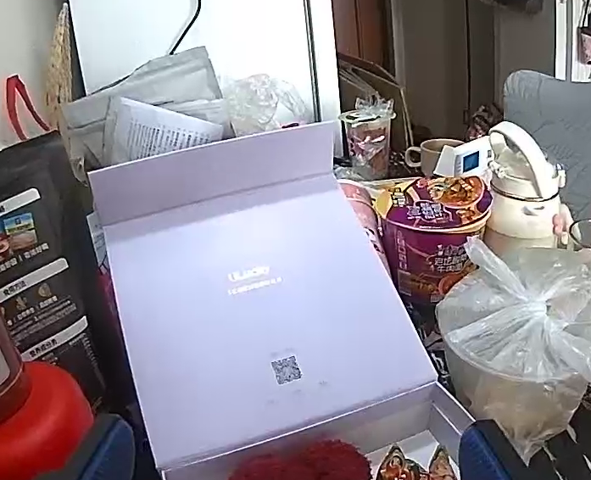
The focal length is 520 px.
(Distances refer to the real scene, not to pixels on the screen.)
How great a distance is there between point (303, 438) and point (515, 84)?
803mm

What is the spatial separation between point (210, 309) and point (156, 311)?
43 millimetres

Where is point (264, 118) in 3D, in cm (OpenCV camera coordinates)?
(-4.3, -17.4, 72.9)

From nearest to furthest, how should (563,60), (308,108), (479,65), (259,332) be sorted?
1. (259,332)
2. (308,108)
3. (563,60)
4. (479,65)

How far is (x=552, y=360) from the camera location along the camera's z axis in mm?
343

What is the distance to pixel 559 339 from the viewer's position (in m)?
0.352

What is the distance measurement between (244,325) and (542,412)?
0.242m

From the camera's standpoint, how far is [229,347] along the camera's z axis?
386 mm

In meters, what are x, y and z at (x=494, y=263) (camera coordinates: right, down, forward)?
(0.172, 0.018, 0.427)

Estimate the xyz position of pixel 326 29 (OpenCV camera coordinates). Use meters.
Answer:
(0.062, -0.426, 0.990)

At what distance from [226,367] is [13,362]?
6.43 inches

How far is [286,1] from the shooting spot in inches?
37.28

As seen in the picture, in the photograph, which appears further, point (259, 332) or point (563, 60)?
point (563, 60)

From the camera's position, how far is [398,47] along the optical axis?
12.035 feet

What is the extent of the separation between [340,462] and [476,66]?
9.876 ft

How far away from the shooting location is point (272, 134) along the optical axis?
45.8cm

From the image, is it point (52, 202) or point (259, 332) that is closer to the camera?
point (52, 202)

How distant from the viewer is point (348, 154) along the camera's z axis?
0.937m

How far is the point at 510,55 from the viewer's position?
2.199 m

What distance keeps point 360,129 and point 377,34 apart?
3285 millimetres

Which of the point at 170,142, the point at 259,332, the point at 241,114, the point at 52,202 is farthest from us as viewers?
the point at 241,114

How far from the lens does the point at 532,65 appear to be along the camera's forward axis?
1965 mm

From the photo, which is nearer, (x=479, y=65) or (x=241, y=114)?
(x=241, y=114)
